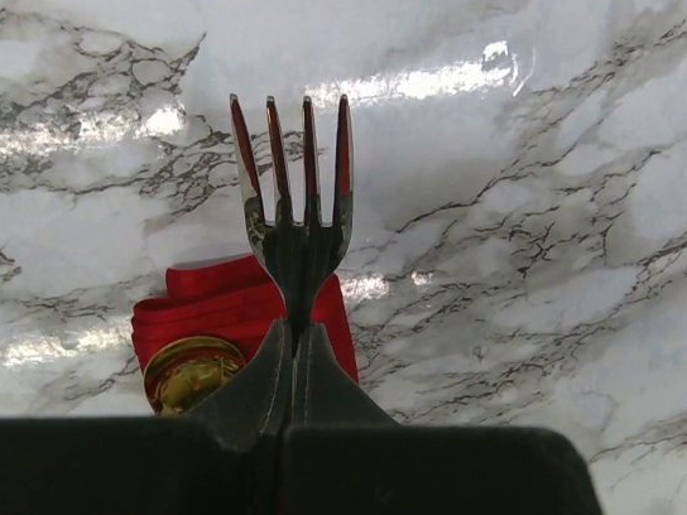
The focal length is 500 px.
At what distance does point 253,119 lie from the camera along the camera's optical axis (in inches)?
7.26

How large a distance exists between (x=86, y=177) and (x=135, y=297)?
49 mm

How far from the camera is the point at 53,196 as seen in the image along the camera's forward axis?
17.6 cm

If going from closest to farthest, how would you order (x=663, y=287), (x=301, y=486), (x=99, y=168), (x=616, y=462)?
(x=301, y=486) → (x=99, y=168) → (x=663, y=287) → (x=616, y=462)

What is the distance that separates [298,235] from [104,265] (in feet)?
0.33

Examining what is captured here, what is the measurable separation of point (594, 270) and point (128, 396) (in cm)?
21.6

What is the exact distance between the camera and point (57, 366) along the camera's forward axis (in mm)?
192

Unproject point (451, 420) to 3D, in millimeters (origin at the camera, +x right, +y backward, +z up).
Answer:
(52, -239, -79)

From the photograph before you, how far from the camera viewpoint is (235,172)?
0.616ft

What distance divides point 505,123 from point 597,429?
0.17 metres

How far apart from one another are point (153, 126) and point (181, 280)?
2.25 inches

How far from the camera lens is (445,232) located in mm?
213

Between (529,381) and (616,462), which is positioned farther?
(616,462)

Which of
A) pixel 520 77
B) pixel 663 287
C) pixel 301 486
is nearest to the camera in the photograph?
pixel 301 486

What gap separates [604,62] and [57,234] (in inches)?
8.94

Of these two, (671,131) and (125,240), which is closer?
(125,240)

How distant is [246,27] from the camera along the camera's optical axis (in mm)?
176

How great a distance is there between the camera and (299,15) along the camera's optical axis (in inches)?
7.05

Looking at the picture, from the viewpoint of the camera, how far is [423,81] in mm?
194

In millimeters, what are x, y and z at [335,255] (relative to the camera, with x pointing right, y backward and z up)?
(-2, -129, 0)

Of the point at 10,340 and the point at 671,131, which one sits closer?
the point at 10,340

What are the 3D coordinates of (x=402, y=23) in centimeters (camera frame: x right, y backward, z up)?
(2.2, -18.7, 8.7)

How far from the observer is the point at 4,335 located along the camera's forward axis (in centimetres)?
18.5
